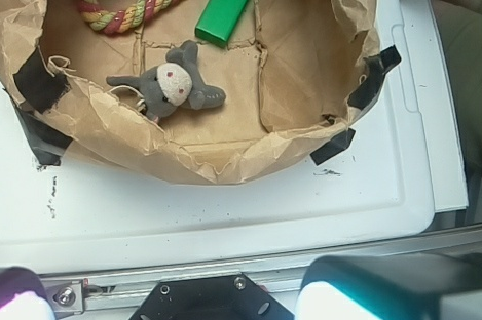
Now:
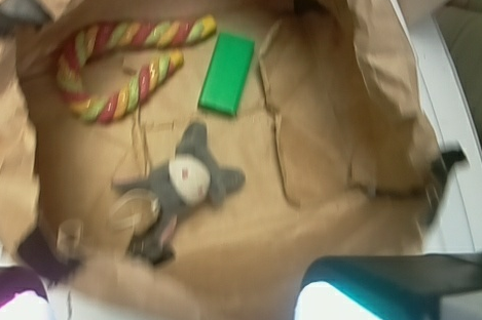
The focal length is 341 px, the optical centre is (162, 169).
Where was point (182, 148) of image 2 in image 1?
[172, 55]
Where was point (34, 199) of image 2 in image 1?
[36, 37]
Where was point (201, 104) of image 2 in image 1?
[198, 29]
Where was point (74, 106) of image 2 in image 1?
[87, 15]
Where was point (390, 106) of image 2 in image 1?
[350, 27]
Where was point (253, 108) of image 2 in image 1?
[244, 43]
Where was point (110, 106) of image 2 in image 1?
[118, 18]
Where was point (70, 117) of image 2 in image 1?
[82, 26]
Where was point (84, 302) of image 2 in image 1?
[67, 186]
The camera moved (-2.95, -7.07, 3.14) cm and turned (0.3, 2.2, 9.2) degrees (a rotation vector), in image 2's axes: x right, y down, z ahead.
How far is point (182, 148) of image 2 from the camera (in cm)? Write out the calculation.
Same point in image 1: (172, 55)
Lens distortion: small
With the camera's turn undone = (172, 55) rotated by (-0.3, -2.2, -9.2) degrees = (141, 58)
Disparity in y = 58 - 148 = -90 px
Pixels from centre = 58 - 169 = -111 px
Depth = (focal length * move down - pixels from centre * move ahead) / disparity = (341 * (-7.07) - (-111) * 3.14) / (-90) = (-2410.87 - (-348.54)) / (-90) = -2062.33 / (-90) = 22.9 cm
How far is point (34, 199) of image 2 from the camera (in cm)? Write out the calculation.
Same point in image 1: (36, 37)
Lens distortion: small
With the camera's turn undone = (36, 37) rotated by (-0.3, -2.2, -9.2) degrees = (1, 60)
Disparity in y = 60 - 199 = -139 px
Pixels from centre = 60 - 169 = -109 px
Depth = (focal length * move down - pixels from centre * move ahead) / disparity = (341 * (-7.07) - (-109) * 3.14) / (-139) = (-2410.87 - (-342.26)) / (-139) = -2068.61 / (-139) = 14.9 cm
